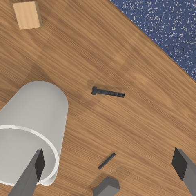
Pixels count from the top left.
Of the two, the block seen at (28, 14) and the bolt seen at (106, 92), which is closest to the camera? The block
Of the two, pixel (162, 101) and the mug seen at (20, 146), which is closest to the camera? The mug seen at (20, 146)
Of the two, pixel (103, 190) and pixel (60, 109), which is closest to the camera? Pixel (60, 109)
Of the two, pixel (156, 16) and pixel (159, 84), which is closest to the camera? Pixel (159, 84)
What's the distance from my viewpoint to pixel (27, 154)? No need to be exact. 179 millimeters
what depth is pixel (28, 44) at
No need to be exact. 180 millimeters
